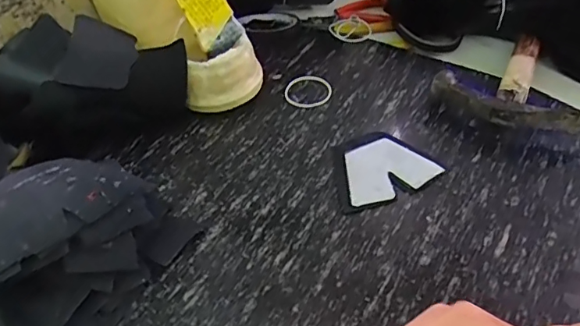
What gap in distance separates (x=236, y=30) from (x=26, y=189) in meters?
0.23

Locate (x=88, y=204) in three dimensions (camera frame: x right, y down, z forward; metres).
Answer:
(-0.129, 0.027, 0.331)

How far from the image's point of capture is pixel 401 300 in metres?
0.34

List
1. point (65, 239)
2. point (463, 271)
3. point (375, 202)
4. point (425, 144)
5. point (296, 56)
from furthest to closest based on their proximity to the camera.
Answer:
point (296, 56), point (425, 144), point (375, 202), point (463, 271), point (65, 239)

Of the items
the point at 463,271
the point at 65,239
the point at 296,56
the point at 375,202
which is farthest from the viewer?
the point at 296,56

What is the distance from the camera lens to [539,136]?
438 mm

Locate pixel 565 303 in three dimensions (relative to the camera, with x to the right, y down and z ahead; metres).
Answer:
(0.182, 0.093, 0.340)

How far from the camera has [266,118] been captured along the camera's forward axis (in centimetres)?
47.4

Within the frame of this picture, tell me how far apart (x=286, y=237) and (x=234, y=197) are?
57mm

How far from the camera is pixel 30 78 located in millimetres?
403

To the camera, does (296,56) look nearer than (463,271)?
No

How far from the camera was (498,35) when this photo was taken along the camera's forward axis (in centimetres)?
55.5

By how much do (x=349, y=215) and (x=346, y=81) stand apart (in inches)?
6.38

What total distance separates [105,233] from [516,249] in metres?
0.28

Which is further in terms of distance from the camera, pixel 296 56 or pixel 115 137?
pixel 296 56

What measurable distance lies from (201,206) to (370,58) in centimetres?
24.3

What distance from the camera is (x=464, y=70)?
51.2cm

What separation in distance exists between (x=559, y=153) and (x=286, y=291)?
0.26 metres

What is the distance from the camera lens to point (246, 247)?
37.6 centimetres

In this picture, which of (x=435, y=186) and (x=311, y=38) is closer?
(x=435, y=186)

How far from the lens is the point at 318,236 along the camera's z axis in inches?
15.01

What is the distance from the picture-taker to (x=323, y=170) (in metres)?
0.42

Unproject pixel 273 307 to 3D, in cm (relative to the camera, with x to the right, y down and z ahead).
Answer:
(-1.1, 9.6, 34.2)
